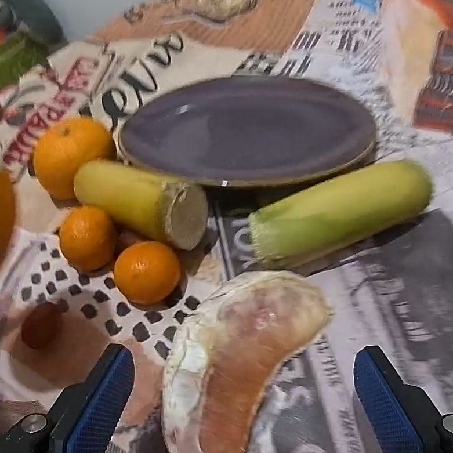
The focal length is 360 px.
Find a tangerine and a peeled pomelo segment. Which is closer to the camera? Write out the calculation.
Tangerine: at (70, 156), depth ≈ 22.4 cm
Peeled pomelo segment: at (235, 383), depth ≈ 13.8 cm
Comparison: 13.8 < 22.4
Answer: peeled pomelo segment
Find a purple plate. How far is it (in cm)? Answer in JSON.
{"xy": [247, 130], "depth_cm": 26.6}
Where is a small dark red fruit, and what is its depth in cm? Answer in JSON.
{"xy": [41, 326], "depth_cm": 16.7}
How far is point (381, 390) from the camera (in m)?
0.089
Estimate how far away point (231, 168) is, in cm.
22.2
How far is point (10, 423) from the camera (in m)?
0.134
